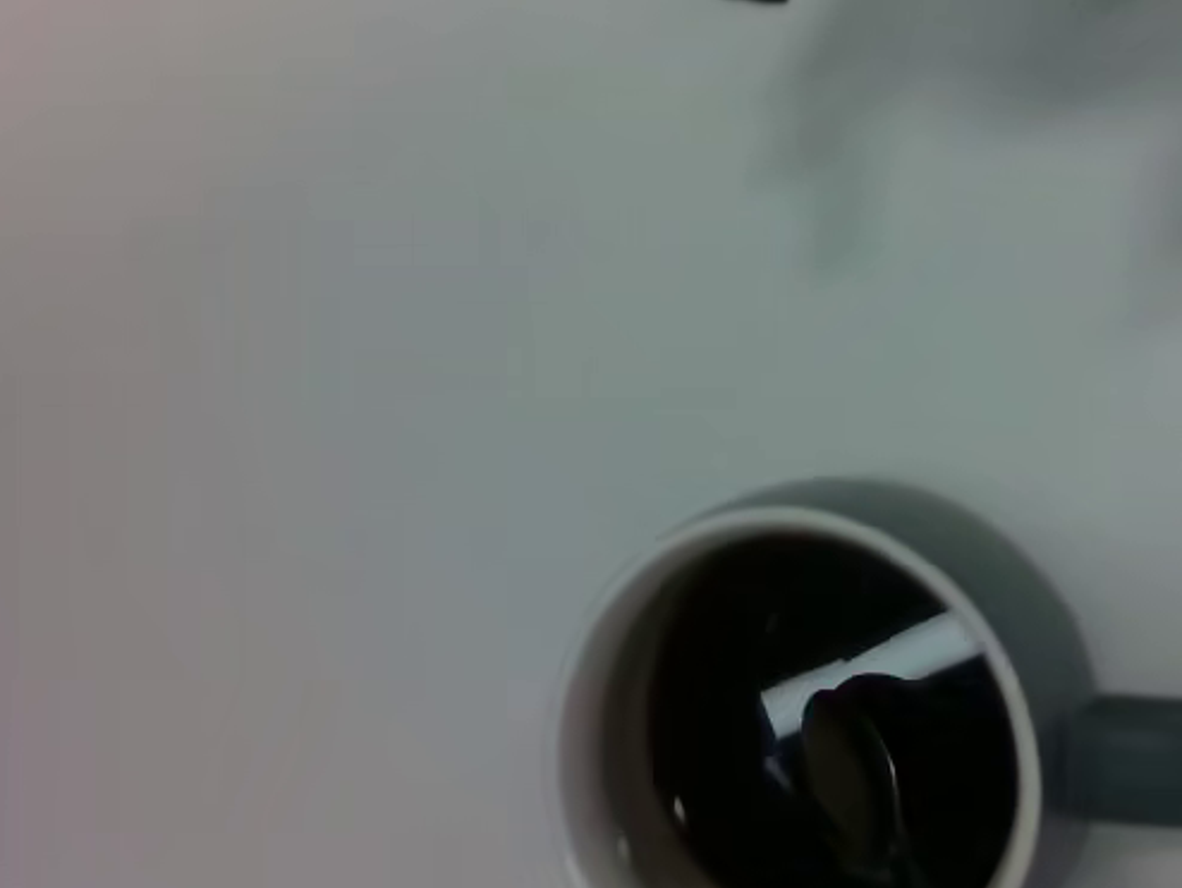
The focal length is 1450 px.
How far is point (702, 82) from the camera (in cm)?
30.7
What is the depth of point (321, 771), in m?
0.319
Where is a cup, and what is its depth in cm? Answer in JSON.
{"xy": [1109, 767], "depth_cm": 23.2}
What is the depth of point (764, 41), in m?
0.303
